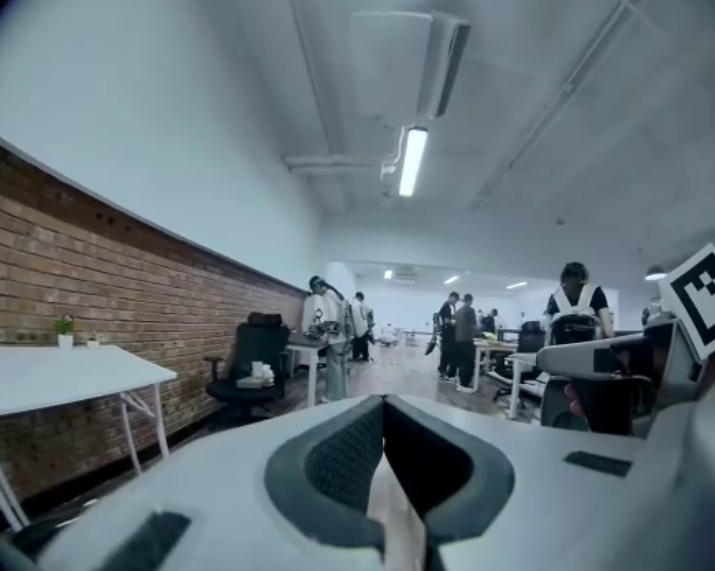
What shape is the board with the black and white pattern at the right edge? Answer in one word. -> Square
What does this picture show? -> It shows a large indoor workspace with a brick-lined wall, white tables, dark office chairs and several people standing, seen over a gripper's open jaws.
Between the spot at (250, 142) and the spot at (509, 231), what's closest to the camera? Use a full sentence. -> Of the two, the spot at (250, 142) and the spot at (509, 231), the one nearest the camera is the spot at (250, 142).
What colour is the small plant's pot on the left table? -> The pot is white.
